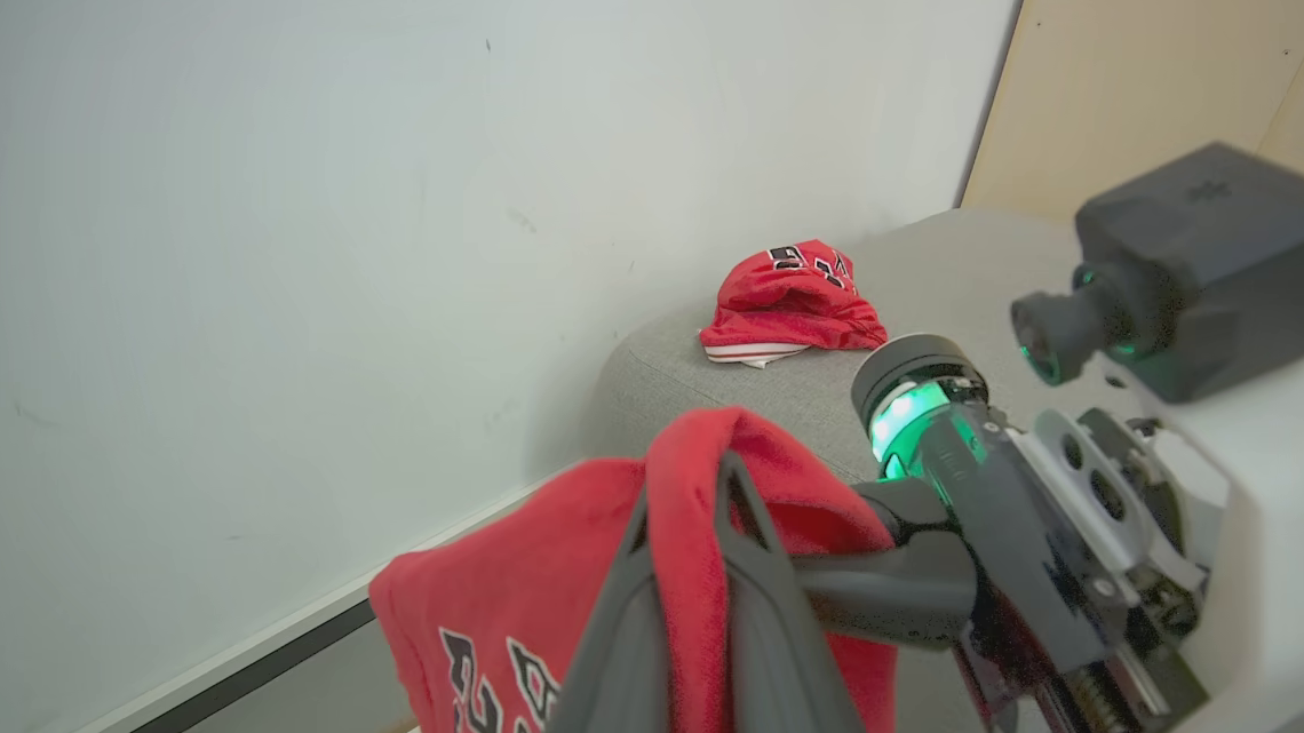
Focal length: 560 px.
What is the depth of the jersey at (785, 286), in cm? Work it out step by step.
Actual size ~ 11.3 cm
Endpoints: (779, 248), (796, 354)
Apparent size = sqrt((796 - 779)**2 + (354 - 248)**2) = 107 px
Depth = focal length * actual size / apparent size = 560 * 11.3 / 107 = 59.1 cm
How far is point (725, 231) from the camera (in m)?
0.888
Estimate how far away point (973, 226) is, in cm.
99.2
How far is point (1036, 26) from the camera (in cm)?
128.0
